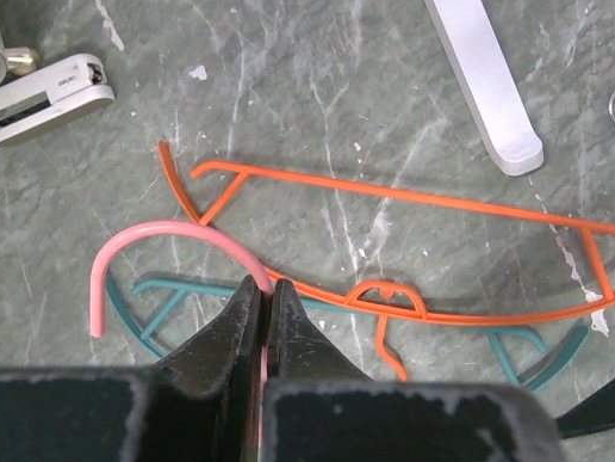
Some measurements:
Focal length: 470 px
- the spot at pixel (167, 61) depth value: 36.3 cm.
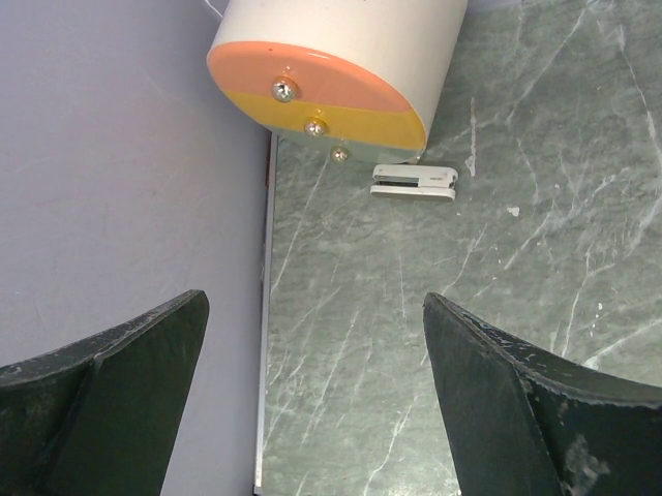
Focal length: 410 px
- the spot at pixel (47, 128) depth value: 32.8 cm.
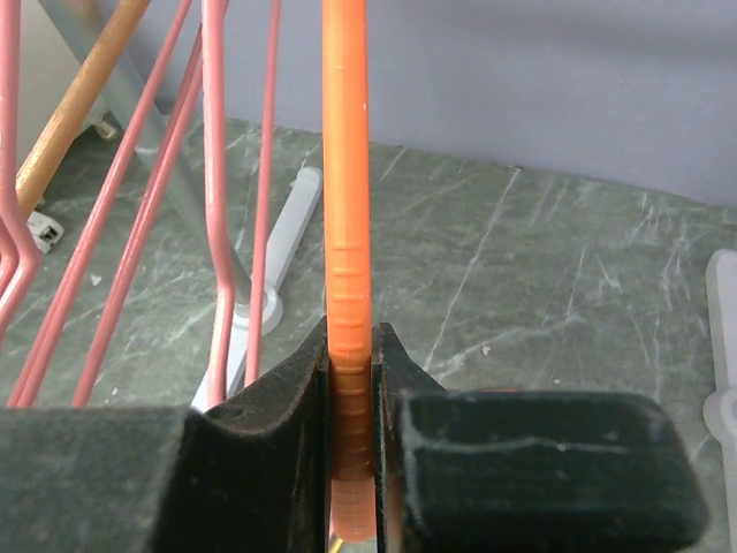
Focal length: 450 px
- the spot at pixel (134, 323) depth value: 48.6 cm.
